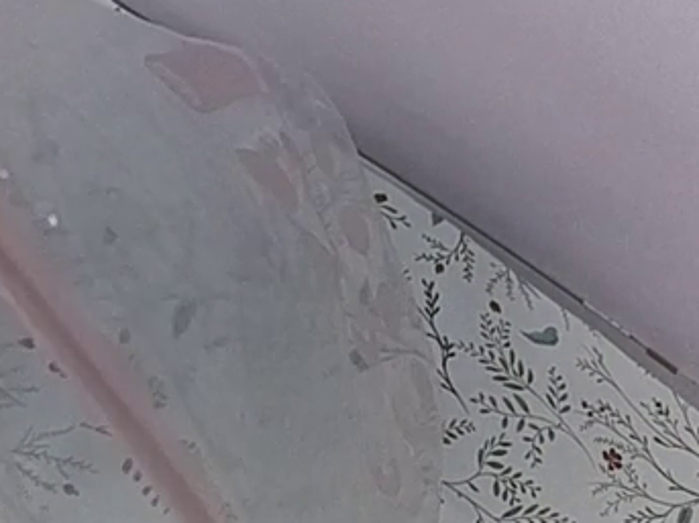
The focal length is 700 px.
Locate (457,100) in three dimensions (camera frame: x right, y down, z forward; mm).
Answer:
(68, -100, 424)

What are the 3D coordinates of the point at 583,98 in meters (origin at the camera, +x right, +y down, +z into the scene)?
(0.136, -0.092, 0.378)

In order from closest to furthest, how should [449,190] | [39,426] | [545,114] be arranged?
[39,426]
[545,114]
[449,190]

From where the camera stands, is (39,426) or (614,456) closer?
(39,426)

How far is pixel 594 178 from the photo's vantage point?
410mm

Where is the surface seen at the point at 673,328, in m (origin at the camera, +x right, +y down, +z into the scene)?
(0.230, 0.048, 0.455)

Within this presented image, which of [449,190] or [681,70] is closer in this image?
[681,70]

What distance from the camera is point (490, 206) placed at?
0.47m

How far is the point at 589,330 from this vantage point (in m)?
0.45

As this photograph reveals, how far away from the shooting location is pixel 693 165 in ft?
1.21

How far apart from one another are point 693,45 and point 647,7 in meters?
0.03

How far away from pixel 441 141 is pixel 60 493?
314 millimetres

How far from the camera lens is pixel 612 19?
1.107ft

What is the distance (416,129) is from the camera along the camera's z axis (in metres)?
0.46

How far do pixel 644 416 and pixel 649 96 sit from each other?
20.8cm

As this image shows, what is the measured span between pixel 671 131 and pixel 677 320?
0.495 ft

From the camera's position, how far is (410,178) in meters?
0.48

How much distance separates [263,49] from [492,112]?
0.545 ft

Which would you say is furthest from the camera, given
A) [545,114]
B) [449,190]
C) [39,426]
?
[449,190]

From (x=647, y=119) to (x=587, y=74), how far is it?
1.67 inches

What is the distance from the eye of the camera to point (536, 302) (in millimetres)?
450

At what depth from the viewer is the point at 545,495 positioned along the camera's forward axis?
0.38 m
